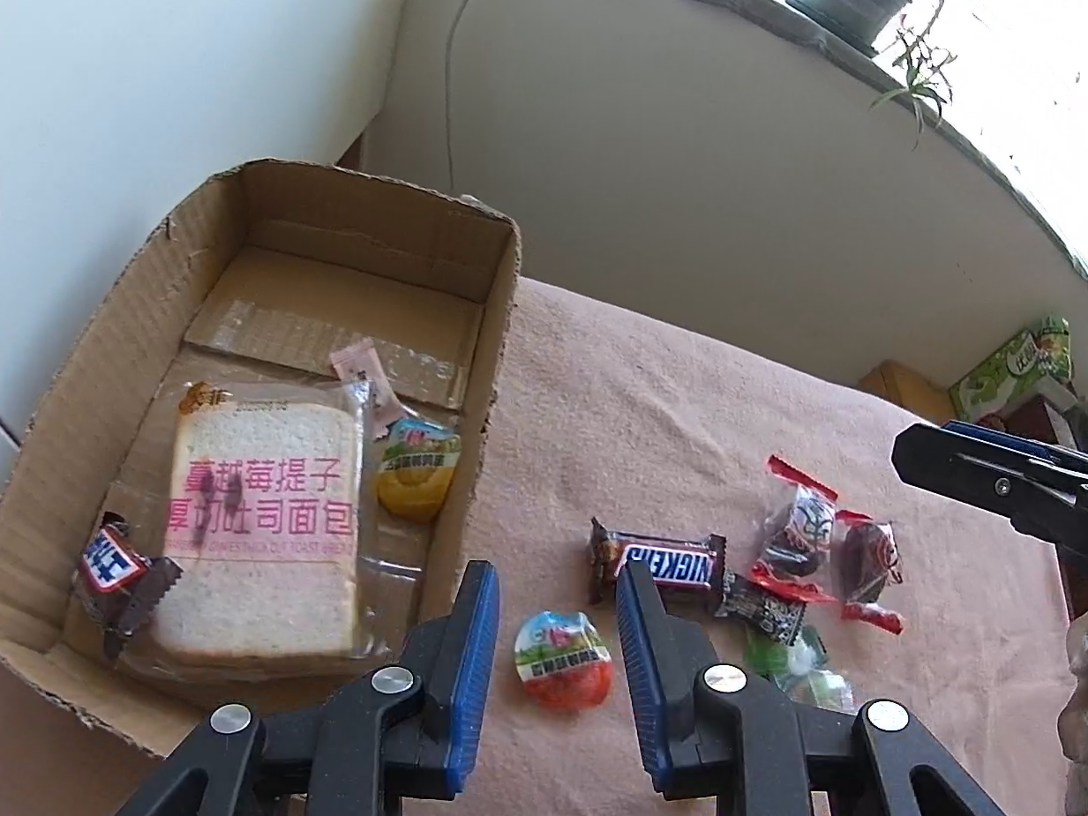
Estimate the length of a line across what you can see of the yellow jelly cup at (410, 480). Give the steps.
True size ~ 4.4 cm
Opposite edges: (399, 516), (430, 420)
Apparent size = sqrt((430 - 399)**2 + (516 - 420)**2) = 101 px
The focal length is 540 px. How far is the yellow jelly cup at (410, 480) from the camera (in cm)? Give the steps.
Distance from the camera = focal length * true size / apparent size = 540 * 4.4 / 101 = 23.5 cm
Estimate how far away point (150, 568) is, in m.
0.136
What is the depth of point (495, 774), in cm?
18.7
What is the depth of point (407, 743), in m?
0.071
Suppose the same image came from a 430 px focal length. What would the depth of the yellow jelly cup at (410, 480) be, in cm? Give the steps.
Distance from the camera = focal length * true size / apparent size = 430 * 4.4 / 101 = 18.7 cm
